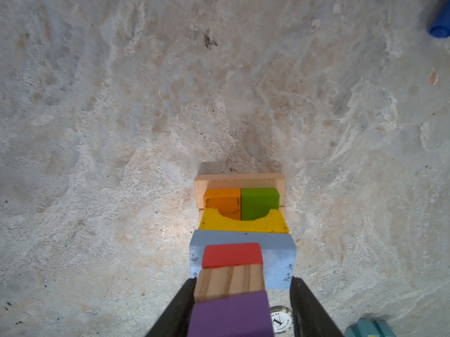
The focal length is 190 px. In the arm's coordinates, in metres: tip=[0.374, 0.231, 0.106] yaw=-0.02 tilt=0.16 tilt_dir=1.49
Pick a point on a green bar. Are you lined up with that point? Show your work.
Green bar: pixel (259, 199)
Going straight down, the gripper lands at: (240, 225)
Offset right in the picture ≈ 0.016 m
Offset up in the picture ≈ 0.020 m
Picture right, in the arm's axes = (cos(yaw), sin(yaw)) = (cos(-0.02), sin(-0.02)) = (1.000, -0.020)
Picture up, in the arm's axes = (-sin(yaw), cos(yaw)) = (0.020, 1.000)
Move = offset right * picture right + offset up * picture up = 0.016 * (1.000, -0.020) + 0.020 * (0.020, 1.000) = (0.016, 0.020) m
Goal = tip + move = (0.374, 0.231) + (0.016, 0.020) = (0.390, 0.251) m
Distance to move = sqrt(0.016^2 + 0.020^2) = 0.026 m
Lined up (within 0.02 m)? 0.026 >= 0.02, so no
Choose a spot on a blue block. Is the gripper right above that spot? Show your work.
Blue block: pixel (278, 247)
Going straight down, the gripper lands at: (240, 225)
Offset right in the picture ≈ 0.022 m
Offset up in the picture ≈ 0.010 m, after correcting for the viewing angle (in raw pixels, the point is below the landing spot)
Picture right, in the arm's axes = (cos(yaw), sin(yaw)) = (cos(-0.02), sin(-0.02)) = (1.000, -0.020)
Picture up, in the arm's axes = (-sin(yaw), cos(yaw)) = (0.020, 1.000)
Move = offset right * picture right + offset up * picture up = 0.022 * (1.000, -0.020) + 0.010 * (0.020, 1.000) = (0.022, 0.010) m
Goal = tip + move = (0.374, 0.231) + (0.022, 0.010) = (0.396, 0.241) m
Distance to move = sqrt(0.022^2 + 0.010^2) = 0.024 m
Lined up (within 0.02 m)? 0.024 >= 0.02, so no
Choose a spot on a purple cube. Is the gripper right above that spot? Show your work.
Purple cube: pixel (233, 316)
Going straight down, the gripper lands at: (240, 225)
Offset right in the picture ≈ -0.002 m
Offset up in the picture ≈ 0.012 m, after correcting for the viewing angle (in raw pixels, the point is below the landing spot)
Picture right, in the arm's axes = (cos(yaw), sin(yaw)) = (cos(-0.02), sin(-0.02)) = (1.000, -0.020)
Picture up, in the arm's axes = (-sin(yaw), cos(yaw)) = (0.020, 1.000)
Move = offset right * picture right + offset up * picture up = -0.002 * (1.000, -0.020) + 0.012 * (0.020, 1.000) = (-0.002, 0.012) m
Goal = tip + move = (0.374, 0.231) + (-0.002, 0.012) = (0.372, 0.243) m
Distance to move = sqrt((-0.002)^2 + 0.012^2) = 0.012 m
Lined up (within 0.02 m)? 0.012 < 0.02, so yes
